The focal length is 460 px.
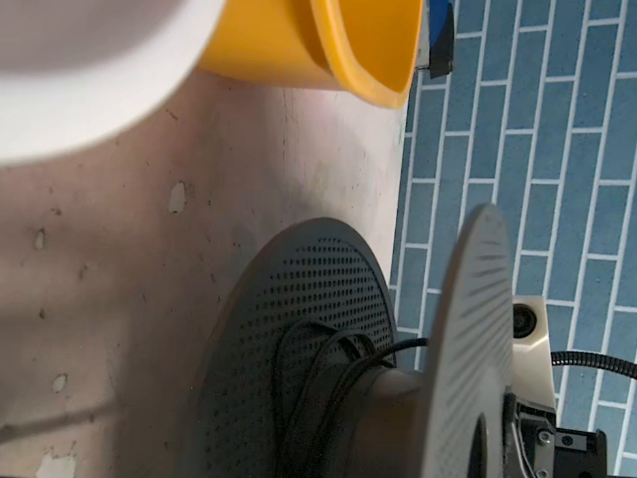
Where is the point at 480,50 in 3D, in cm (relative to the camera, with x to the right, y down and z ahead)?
(22.6, -23.9, 73.3)

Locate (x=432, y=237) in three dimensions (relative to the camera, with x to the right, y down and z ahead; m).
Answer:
(0.172, 0.007, 0.734)

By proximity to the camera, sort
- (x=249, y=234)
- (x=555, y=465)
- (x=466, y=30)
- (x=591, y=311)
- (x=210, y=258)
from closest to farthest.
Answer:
1. (x=210, y=258)
2. (x=249, y=234)
3. (x=555, y=465)
4. (x=591, y=311)
5. (x=466, y=30)

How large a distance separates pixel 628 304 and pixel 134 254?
2.299ft

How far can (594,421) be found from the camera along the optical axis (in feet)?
2.133

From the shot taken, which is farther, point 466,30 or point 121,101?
point 466,30

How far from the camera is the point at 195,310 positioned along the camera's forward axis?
17.9 centimetres

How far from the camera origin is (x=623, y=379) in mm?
644

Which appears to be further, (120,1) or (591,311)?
(591,311)

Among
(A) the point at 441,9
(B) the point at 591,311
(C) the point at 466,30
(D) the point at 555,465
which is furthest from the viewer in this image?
(C) the point at 466,30

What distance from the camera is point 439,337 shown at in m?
0.111

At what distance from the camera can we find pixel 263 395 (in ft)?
0.483

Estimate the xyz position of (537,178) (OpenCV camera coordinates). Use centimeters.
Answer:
(30.4, -6.9, 69.7)

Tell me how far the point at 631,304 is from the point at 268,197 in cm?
61.4

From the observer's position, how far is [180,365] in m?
0.170

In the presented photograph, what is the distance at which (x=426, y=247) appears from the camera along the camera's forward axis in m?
0.735

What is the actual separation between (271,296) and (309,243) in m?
0.033

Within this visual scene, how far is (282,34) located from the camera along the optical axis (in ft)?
0.389

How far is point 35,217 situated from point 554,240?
69.8 cm

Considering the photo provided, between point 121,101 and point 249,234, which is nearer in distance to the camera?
point 121,101

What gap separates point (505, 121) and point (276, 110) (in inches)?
21.80

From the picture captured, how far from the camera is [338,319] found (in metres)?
0.202

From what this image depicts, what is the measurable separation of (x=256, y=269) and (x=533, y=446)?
0.201 meters
